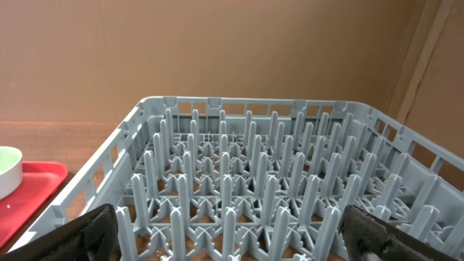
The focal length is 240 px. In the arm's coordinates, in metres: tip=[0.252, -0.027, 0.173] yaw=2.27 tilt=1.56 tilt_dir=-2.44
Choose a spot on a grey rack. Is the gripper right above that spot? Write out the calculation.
Grey rack: at (253, 189)
Spot straight below the gripper: below the image
Error right in the image ≈ 0.047 m
Error up in the image ≈ 0.244 m
Image right, in the arm's axes = (cos(yaw), sin(yaw)) = (cos(2.27), sin(2.27)) = (-0.644, 0.765)
Image up, in the arm's axes = (-sin(yaw), cos(yaw)) = (-0.765, -0.644)
Move = error right · image right + error up · image up = 0.047 · (-0.644, 0.765) + 0.244 · (-0.765, -0.644) = (-0.217, -0.121) m
New position = tip + move = (0.252, -0.027) + (-0.217, -0.121) = (0.035, -0.148) m
Distance to move = √((-0.217)² + (-0.121)²) = 0.248 m
Lined up (within 0.02 m)? 0.248 ≥ 0.02, so no
